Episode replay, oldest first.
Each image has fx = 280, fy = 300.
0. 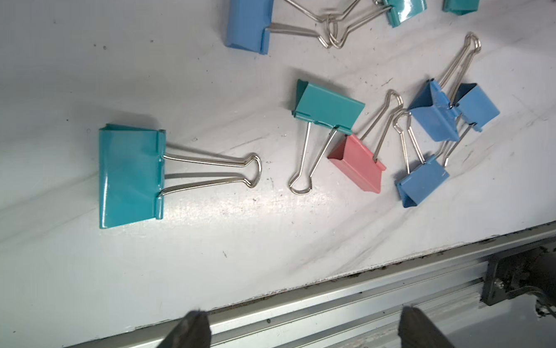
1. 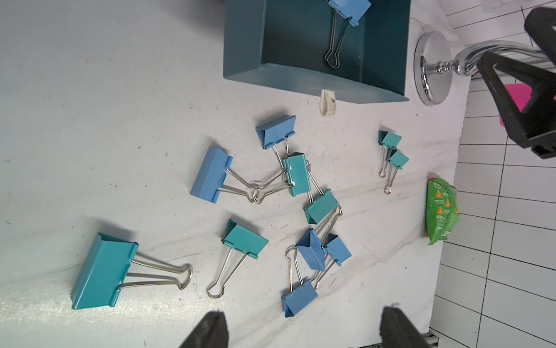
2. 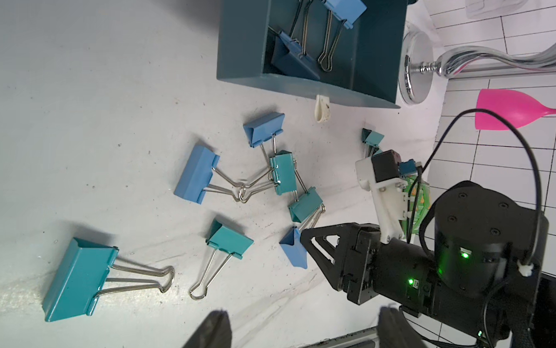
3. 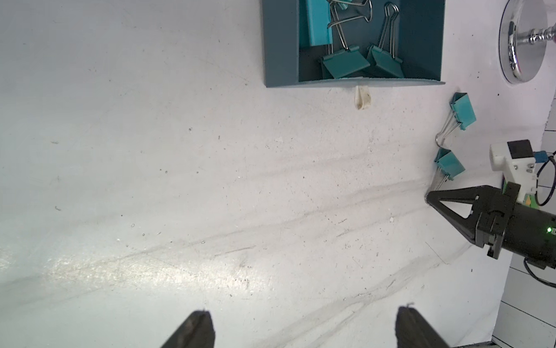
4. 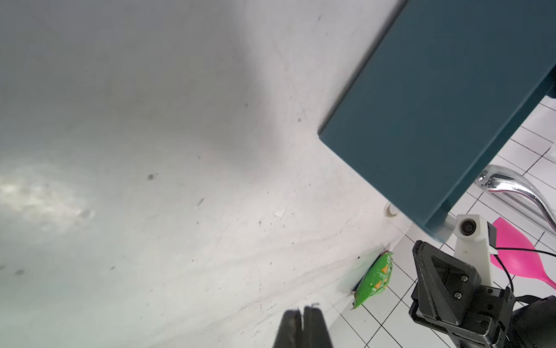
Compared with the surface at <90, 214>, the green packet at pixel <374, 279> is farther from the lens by 53 centimeters.
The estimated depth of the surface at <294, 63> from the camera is 10 centimeters.
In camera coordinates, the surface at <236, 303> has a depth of 19 centimeters.
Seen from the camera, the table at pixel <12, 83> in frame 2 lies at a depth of 20 centimeters.
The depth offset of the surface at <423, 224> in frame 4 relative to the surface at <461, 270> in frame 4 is -18 centimeters.
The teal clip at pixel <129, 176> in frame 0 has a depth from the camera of 16 centimeters.
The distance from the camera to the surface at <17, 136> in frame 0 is 15 centimeters.
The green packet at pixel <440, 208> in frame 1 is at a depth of 62 centimeters.
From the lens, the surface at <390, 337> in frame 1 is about 8 centimeters away.
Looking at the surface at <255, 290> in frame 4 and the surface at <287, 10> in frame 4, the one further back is the surface at <255, 290> in frame 4.
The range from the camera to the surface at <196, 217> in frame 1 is 31 centimeters.
